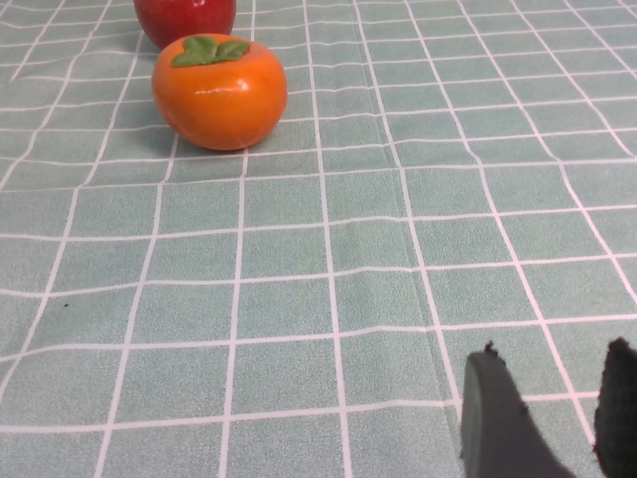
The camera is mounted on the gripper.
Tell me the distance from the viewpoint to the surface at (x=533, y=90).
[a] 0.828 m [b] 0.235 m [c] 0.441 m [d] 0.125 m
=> [c]
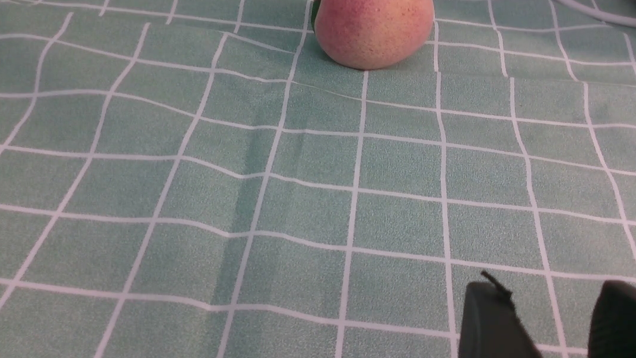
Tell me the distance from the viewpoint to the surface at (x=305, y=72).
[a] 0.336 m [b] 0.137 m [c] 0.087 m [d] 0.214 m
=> [a]
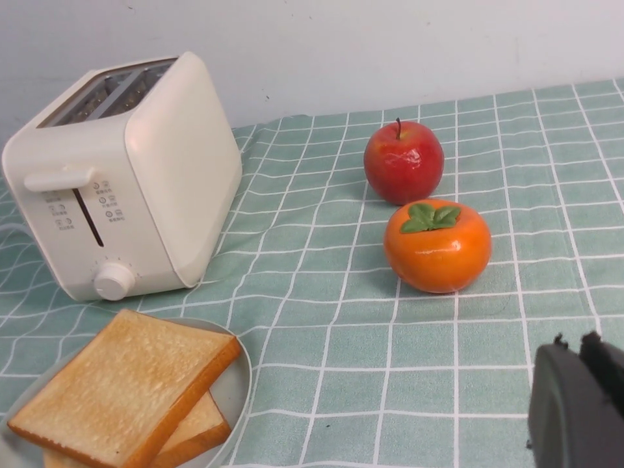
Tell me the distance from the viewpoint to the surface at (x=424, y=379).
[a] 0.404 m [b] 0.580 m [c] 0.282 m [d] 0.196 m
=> [a]
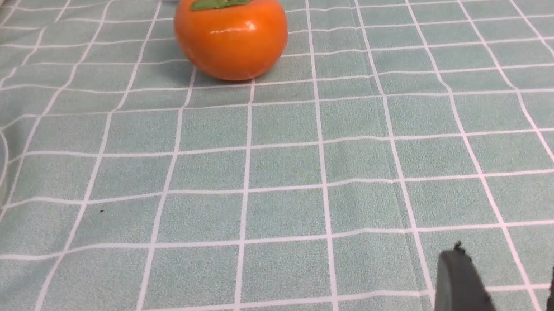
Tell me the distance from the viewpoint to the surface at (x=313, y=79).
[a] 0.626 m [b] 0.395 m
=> [b]
